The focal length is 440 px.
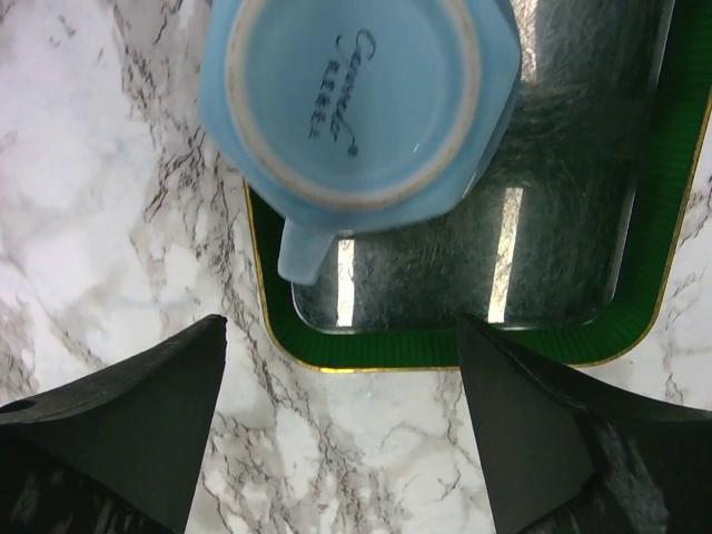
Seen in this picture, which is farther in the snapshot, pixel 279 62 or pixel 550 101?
pixel 550 101

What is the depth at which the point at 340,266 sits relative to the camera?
0.709ft

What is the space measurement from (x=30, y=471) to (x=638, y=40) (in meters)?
0.228

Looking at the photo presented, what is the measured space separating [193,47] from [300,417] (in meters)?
0.201

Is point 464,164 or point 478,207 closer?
point 464,164

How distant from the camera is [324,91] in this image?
81 mm

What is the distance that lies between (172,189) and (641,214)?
8.55 inches

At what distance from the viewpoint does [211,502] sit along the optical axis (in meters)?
0.292

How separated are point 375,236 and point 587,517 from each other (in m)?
0.153

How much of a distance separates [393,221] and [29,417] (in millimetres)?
72

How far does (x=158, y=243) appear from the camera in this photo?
0.218m

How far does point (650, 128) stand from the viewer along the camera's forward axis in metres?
0.185

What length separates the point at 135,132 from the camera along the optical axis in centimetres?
19.7

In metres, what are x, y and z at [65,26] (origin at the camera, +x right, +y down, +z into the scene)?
(-0.123, -0.102, 0.181)

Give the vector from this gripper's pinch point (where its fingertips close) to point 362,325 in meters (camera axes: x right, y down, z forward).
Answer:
(0.008, 0.010, 0.080)

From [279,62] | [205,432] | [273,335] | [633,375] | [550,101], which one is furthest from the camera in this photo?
[633,375]

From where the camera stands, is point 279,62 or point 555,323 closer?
point 279,62

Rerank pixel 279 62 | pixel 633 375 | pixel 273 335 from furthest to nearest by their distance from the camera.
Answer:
pixel 633 375
pixel 273 335
pixel 279 62

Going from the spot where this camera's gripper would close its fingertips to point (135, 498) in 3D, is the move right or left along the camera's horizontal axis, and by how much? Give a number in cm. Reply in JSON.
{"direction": "left", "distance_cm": 4.0}

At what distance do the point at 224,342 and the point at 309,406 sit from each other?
0.124m

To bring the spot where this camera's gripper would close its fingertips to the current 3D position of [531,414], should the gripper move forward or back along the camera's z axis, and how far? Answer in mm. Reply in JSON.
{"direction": "back", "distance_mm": 62}

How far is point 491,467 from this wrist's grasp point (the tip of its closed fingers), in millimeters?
63

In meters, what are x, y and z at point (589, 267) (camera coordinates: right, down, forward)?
(0.112, -0.001, 0.211)

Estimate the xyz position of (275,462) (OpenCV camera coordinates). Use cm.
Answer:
(-5.3, 12.2, 27.5)

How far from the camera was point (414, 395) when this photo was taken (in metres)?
0.250

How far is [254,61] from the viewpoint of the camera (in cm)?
7.9

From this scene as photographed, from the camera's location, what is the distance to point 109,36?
0.182 m
